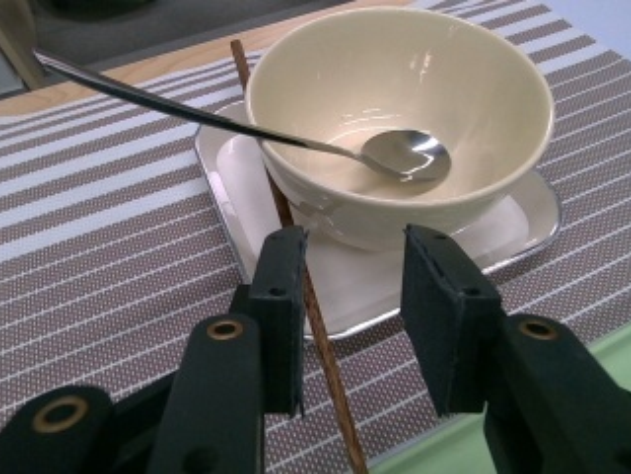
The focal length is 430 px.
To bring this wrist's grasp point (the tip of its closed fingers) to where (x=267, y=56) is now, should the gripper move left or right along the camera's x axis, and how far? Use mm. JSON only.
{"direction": "left", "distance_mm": 30}

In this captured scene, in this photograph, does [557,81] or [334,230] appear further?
[557,81]

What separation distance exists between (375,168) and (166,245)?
109mm

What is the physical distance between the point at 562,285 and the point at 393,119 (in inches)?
4.57

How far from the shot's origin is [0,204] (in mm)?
230

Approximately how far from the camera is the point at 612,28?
311 mm

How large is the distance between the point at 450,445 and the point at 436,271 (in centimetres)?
11.1

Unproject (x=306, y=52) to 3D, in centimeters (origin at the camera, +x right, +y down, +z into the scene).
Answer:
(-0.4, -8.6, 19.9)

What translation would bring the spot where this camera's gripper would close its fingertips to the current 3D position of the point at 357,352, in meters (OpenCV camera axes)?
(0.009, 0.042, 0.067)

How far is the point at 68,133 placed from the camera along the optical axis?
262 mm

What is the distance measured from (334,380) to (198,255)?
0.311 feet

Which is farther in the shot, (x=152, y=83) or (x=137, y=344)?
(x=152, y=83)

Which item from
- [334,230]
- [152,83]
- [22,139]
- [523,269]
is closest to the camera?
[334,230]

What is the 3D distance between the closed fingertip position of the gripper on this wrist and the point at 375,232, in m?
0.05

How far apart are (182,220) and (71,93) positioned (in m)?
0.18

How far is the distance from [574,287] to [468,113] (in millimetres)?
96

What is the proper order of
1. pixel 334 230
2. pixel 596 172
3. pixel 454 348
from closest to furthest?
pixel 454 348 < pixel 334 230 < pixel 596 172

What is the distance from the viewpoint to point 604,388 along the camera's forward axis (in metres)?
0.05

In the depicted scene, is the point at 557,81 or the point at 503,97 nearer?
the point at 503,97

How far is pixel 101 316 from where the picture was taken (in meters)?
0.19

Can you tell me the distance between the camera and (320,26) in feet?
0.65

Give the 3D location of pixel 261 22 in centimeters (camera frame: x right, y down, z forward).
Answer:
(-18.2, -71.6, 141.7)

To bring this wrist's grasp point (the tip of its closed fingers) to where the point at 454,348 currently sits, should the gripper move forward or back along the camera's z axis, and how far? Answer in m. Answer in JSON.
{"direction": "back", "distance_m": 0.049}

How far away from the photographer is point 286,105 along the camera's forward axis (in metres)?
0.20

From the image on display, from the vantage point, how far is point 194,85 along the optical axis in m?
0.29

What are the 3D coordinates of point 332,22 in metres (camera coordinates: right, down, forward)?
(0.008, -0.101, 0.200)

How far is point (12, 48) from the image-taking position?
1.08m
